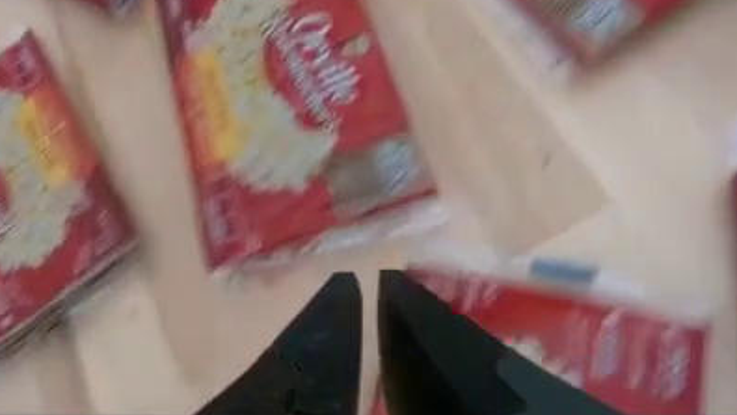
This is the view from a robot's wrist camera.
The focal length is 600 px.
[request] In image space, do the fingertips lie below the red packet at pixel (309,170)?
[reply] yes
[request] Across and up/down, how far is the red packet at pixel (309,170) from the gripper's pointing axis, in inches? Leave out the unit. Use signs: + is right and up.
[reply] -0.4, -1.1
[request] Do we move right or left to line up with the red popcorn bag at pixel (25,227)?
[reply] left
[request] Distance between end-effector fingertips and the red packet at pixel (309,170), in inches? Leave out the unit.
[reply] 6.1
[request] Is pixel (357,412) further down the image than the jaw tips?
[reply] yes
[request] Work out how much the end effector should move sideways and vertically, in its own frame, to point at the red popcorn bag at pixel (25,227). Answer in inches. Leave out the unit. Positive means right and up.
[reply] -5.9, -2.5
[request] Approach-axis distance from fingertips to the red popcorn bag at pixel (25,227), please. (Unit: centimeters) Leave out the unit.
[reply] 17.3
